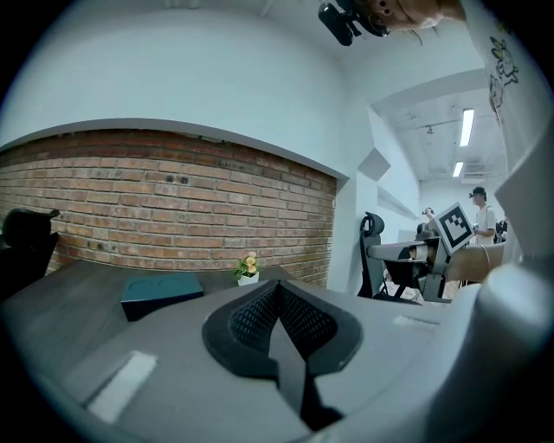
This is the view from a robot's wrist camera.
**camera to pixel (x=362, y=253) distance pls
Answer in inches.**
The camera is 27.7 in from pixel (x=362, y=253).

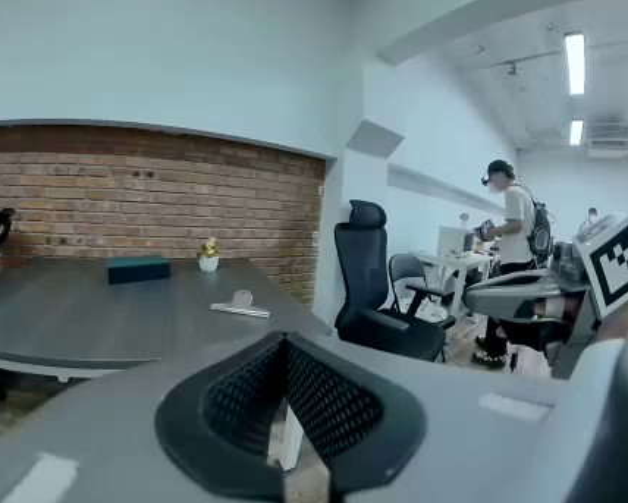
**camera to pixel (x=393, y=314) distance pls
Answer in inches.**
The camera is 56.3 in from pixel (x=393, y=314).

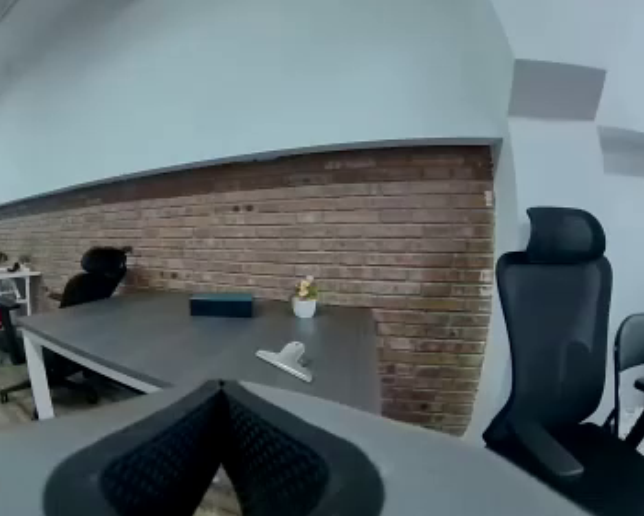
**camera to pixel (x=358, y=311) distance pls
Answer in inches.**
The camera is 46.3 in from pixel (x=358, y=311).

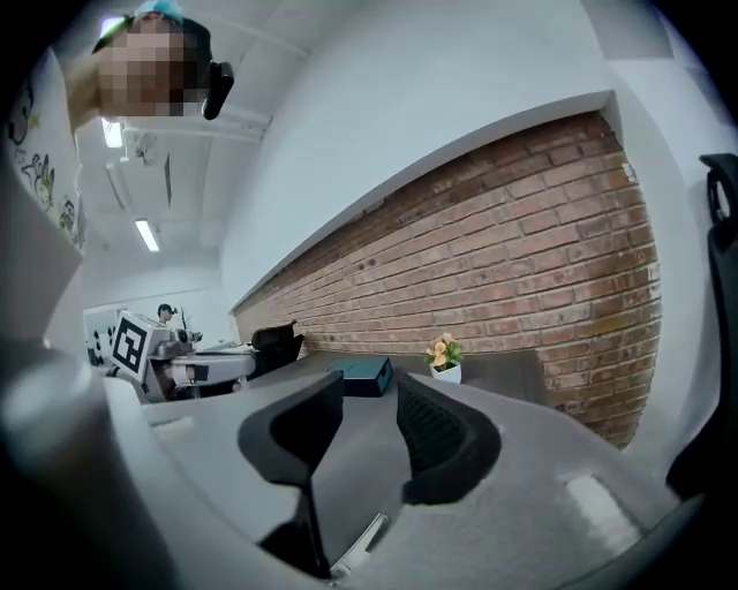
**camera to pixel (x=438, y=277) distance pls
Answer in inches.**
The camera is 24.1 in from pixel (x=438, y=277).

